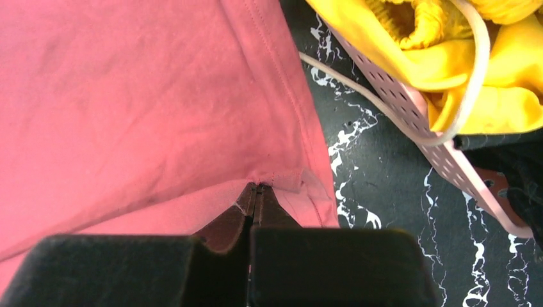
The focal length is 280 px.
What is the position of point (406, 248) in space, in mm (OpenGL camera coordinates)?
(16, -11, -32)

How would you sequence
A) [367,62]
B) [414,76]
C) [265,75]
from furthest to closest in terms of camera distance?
[265,75]
[367,62]
[414,76]

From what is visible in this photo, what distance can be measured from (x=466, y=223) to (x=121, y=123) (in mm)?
324

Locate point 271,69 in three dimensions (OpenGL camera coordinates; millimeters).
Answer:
(0, 65, -209)

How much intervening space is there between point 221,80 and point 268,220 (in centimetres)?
15.5

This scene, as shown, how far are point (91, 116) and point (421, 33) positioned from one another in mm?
233

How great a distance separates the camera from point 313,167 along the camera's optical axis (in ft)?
0.73

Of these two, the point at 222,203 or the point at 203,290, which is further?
the point at 222,203

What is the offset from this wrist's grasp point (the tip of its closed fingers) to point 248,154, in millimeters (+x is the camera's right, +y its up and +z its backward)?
(-12, 19, -82)

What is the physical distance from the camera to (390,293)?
0.03 metres

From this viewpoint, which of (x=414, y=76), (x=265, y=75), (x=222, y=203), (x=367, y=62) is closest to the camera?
(x=414, y=76)

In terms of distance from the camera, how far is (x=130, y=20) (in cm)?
20.1

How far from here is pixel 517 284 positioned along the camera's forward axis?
28.7cm

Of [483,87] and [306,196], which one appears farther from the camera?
[306,196]

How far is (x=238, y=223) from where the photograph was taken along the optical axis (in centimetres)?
8.8

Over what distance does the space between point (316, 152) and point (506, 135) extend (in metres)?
0.12

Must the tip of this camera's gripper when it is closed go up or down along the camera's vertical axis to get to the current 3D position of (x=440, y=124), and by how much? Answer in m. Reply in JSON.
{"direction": "up", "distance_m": 0.033}

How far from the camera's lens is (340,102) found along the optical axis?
8.90 inches

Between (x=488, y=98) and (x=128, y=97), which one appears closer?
(x=488, y=98)

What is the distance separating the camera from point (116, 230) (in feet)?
0.80

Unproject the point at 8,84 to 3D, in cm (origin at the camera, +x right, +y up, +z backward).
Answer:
(-20.1, 5.5, -21.0)

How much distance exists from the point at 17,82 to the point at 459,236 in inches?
15.92

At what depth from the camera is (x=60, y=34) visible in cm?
20.2

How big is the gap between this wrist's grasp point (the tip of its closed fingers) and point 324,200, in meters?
0.09

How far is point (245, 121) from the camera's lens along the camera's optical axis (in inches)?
8.86

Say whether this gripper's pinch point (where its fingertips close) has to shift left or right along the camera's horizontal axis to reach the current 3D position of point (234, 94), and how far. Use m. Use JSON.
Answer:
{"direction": "left", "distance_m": 0.022}

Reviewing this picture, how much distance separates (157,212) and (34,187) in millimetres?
105
